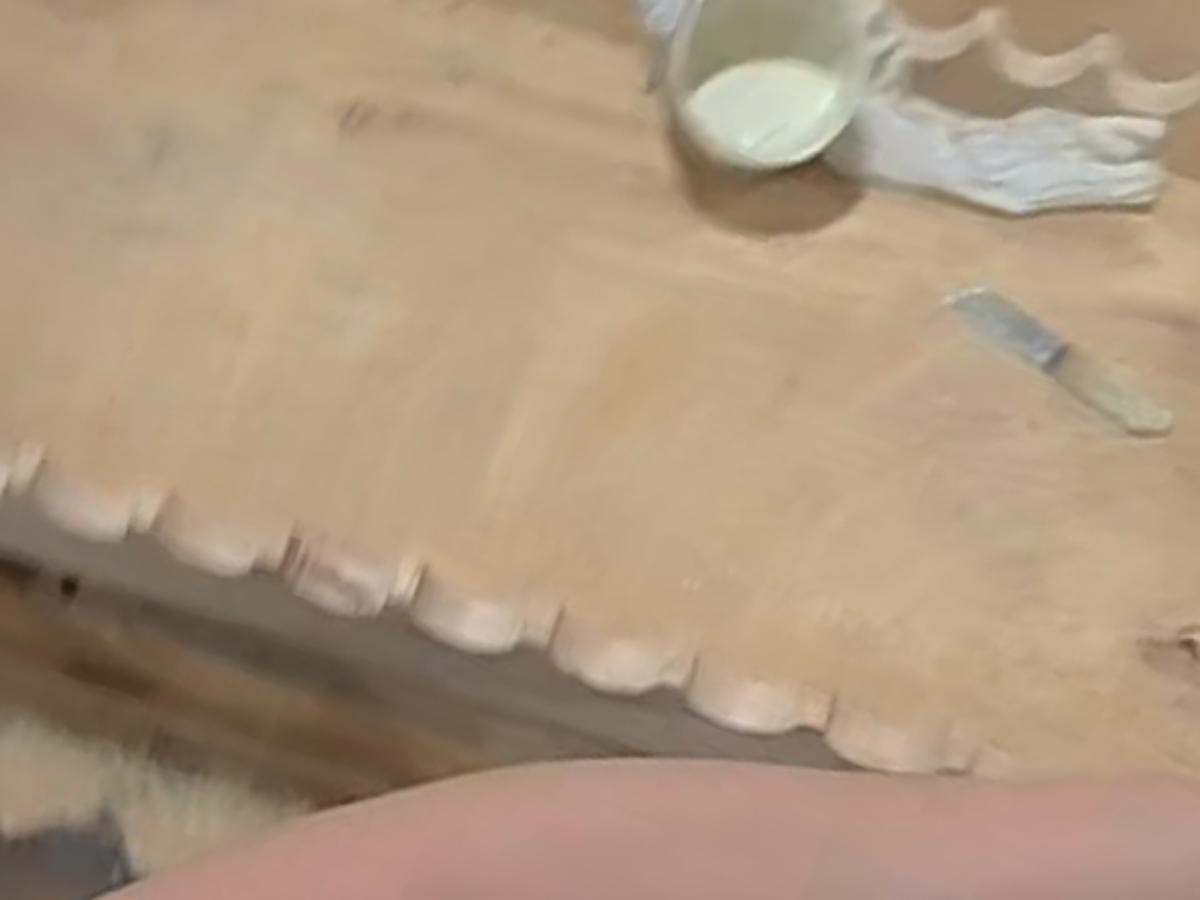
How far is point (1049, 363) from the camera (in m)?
0.588
